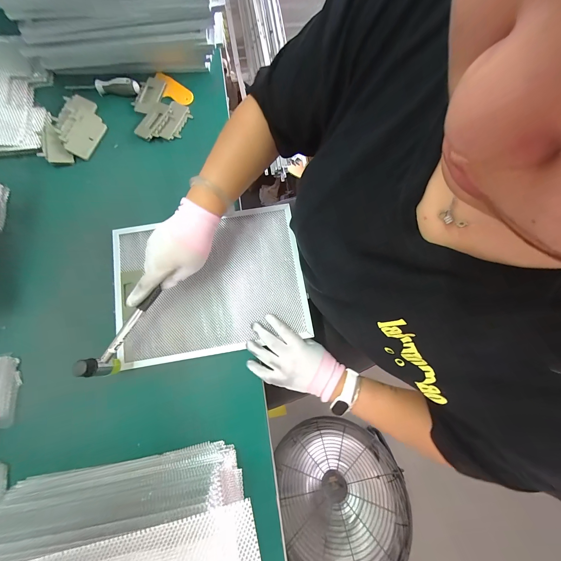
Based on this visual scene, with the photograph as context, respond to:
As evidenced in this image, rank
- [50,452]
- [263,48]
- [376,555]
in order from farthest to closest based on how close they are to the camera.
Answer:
[263,48], [376,555], [50,452]

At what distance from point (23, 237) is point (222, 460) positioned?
0.561 m

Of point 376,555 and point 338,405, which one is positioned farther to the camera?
point 376,555

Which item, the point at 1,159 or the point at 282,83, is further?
the point at 1,159

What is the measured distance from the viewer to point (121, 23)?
1.378 ft

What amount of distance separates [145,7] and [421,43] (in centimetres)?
49.7

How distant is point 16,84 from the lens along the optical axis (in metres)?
0.505

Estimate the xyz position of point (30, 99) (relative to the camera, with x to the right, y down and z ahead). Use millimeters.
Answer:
(-536, -386, 516)

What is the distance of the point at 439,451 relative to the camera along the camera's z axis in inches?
12.95

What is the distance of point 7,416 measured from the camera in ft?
1.270

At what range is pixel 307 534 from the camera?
69.2cm

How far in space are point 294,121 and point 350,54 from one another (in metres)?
0.114

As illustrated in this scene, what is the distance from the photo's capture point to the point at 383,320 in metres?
0.257

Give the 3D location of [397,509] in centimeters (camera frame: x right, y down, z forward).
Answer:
(35.8, 70.3, 74.0)

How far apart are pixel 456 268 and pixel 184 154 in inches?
21.38

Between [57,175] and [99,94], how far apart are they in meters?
0.205

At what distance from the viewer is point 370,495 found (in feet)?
2.436

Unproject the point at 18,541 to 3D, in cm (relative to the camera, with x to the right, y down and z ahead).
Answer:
(-28.5, 28.4, 26.2)

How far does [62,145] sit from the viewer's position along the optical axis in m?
0.478

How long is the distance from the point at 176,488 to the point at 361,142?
463mm

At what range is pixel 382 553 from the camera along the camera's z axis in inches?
26.84

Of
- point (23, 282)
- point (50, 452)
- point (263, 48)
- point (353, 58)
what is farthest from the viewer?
point (263, 48)
